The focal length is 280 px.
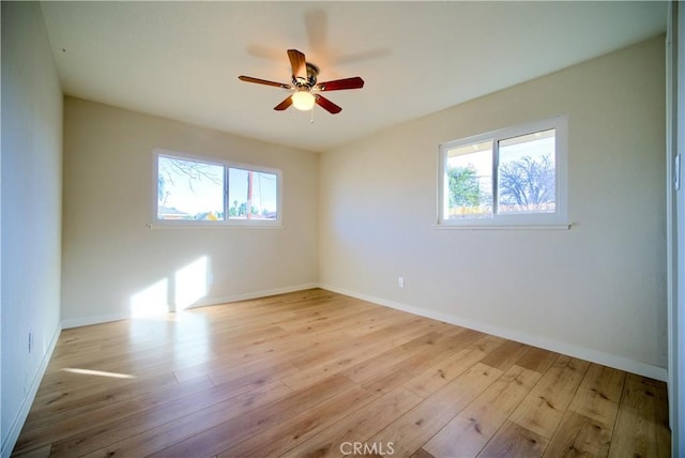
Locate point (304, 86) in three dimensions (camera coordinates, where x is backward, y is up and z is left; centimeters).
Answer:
(-229, 118, 31)

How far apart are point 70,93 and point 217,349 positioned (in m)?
3.05

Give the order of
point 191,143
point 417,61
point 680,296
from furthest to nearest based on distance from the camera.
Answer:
point 191,143 → point 417,61 → point 680,296

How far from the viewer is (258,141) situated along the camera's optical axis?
4309 millimetres

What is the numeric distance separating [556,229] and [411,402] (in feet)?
6.32

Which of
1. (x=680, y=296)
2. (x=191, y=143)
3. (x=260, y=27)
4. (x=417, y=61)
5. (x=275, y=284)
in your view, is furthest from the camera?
(x=275, y=284)

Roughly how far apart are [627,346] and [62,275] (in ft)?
16.9

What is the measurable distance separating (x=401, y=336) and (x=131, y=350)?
7.94 feet

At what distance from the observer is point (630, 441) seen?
1.39 metres

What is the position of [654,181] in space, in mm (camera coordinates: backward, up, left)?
(-1985, 342, -2239)

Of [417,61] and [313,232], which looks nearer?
[417,61]

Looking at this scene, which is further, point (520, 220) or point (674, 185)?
point (520, 220)

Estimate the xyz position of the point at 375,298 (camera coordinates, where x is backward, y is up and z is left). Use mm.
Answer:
(-4004, -999, -472)

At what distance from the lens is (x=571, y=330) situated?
7.64 ft

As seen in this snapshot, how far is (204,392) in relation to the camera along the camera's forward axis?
1.77 metres

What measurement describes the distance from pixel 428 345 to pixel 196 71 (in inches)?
126

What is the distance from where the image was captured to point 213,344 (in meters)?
2.52

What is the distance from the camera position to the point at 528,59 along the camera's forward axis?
2.24m

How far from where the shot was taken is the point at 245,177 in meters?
4.21

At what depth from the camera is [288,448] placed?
131cm

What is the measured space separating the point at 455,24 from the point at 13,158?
2662 millimetres

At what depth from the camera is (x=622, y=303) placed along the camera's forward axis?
6.90ft

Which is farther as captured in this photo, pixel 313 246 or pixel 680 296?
pixel 313 246
